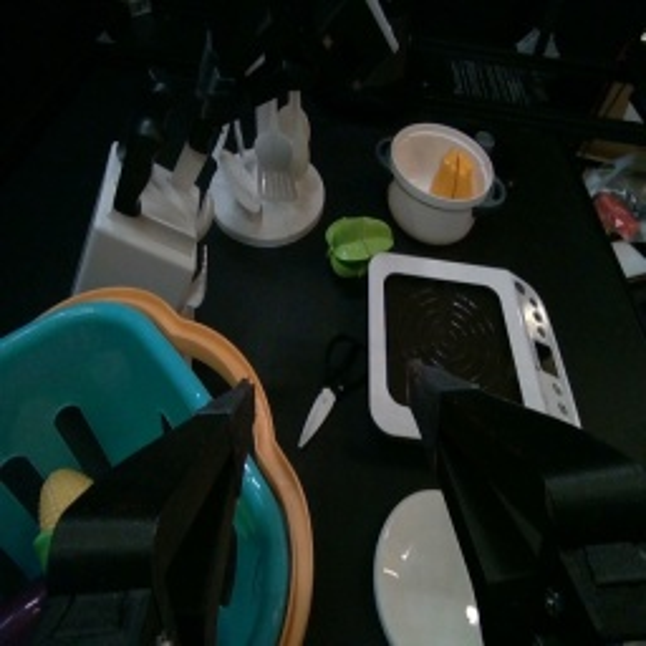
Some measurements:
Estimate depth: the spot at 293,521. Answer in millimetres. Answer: 198 millimetres.
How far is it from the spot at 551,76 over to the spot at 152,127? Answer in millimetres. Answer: 748 millimetres.
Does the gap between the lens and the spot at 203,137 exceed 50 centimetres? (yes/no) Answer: No.
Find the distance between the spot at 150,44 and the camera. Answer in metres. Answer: 0.702 metres.
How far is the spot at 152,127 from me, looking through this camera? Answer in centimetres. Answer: 25.7 centimetres.
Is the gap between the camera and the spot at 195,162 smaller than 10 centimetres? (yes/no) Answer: No.
